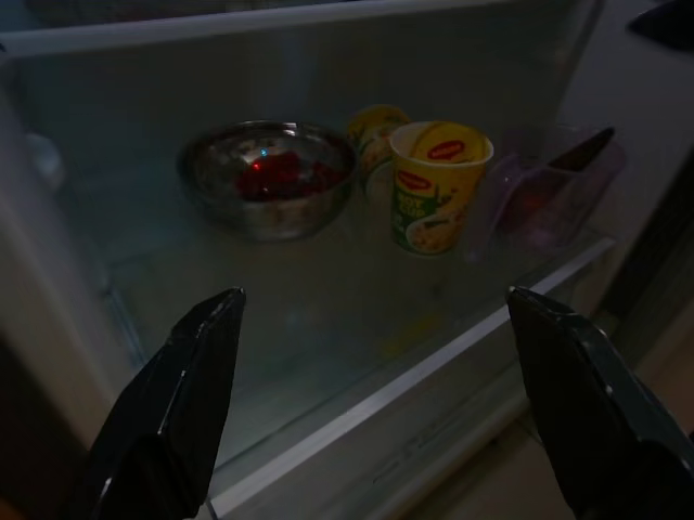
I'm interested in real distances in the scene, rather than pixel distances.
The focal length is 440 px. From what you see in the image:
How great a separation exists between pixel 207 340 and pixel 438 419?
1.565 feet

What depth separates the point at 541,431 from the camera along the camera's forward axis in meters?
0.092

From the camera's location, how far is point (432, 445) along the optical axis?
52.7 cm

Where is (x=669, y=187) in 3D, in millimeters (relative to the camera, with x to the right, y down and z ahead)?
(311, -70, 427)

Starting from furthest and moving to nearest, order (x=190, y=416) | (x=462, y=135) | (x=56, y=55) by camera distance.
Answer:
(x=462, y=135)
(x=56, y=55)
(x=190, y=416)

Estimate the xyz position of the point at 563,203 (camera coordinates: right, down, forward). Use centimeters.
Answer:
(20.7, -5.5, 42.8)

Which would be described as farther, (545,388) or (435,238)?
(435,238)

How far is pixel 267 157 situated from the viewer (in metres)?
0.477

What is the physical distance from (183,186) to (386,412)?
0.894ft

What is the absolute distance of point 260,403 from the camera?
1.101 ft

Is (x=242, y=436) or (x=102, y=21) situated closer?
(x=102, y=21)

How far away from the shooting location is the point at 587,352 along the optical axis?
77 millimetres

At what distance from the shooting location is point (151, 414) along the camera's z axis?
0.067 meters

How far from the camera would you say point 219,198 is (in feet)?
1.356

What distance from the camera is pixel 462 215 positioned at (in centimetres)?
41.6

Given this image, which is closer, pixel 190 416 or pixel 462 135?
pixel 190 416

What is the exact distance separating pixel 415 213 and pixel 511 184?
0.294 feet

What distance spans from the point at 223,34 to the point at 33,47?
9.6 cm

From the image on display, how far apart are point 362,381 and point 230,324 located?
0.275 meters

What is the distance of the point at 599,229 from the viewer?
488 millimetres

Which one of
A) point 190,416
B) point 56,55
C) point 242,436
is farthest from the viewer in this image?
point 242,436

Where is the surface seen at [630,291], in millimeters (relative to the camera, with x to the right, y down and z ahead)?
(311, 36, 488)

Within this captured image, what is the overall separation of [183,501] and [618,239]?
52.3cm
